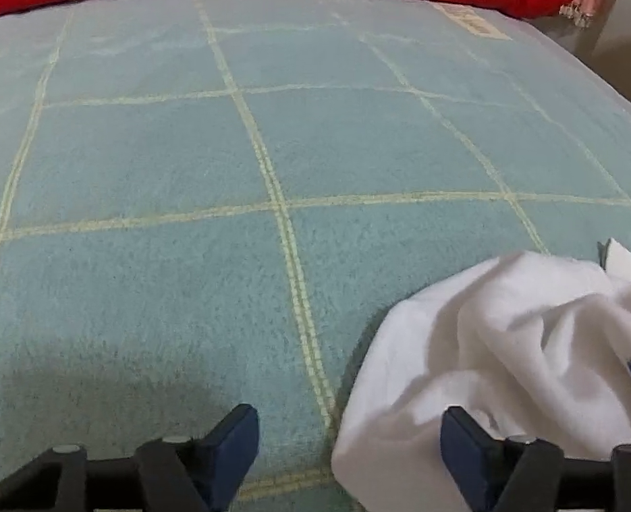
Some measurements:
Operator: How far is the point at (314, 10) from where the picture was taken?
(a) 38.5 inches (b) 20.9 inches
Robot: (b)
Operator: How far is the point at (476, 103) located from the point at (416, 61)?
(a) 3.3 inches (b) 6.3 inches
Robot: (a)
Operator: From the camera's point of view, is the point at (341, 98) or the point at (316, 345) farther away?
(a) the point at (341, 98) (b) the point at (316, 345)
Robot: (a)
